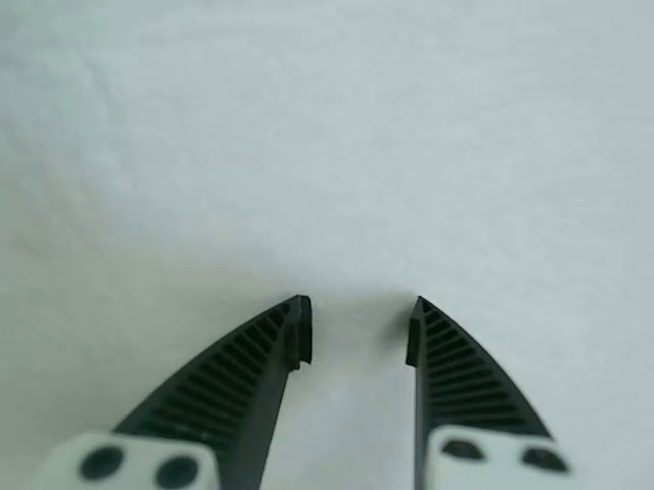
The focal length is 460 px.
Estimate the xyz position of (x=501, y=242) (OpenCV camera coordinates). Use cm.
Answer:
(5.2, -0.1, 14.5)

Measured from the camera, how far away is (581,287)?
152mm

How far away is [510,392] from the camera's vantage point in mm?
93

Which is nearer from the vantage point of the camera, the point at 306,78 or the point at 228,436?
the point at 228,436

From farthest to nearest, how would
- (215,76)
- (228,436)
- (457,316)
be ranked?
(457,316), (215,76), (228,436)

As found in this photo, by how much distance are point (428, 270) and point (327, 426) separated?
60 mm

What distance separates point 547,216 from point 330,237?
69 millimetres

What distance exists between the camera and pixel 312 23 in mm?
125

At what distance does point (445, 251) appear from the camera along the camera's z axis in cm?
14.3

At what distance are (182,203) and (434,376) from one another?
81mm

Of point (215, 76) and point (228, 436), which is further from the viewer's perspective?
point (215, 76)

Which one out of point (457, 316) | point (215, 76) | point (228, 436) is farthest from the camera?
point (457, 316)

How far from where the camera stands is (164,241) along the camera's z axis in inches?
5.11

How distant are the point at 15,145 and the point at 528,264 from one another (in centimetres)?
15.2

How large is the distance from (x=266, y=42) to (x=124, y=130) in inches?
1.75

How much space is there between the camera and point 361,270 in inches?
5.51

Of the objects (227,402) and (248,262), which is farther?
(248,262)

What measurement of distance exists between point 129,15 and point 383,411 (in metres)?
0.136

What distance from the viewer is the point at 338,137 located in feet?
0.431

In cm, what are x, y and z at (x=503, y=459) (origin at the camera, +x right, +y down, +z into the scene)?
(2.7, 3.5, 7.5)

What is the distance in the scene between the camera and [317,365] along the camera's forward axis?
5.68 inches

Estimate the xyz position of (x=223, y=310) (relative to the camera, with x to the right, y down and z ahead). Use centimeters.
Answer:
(-3.3, 1.9, 13.6)

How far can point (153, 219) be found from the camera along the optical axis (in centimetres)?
12.8
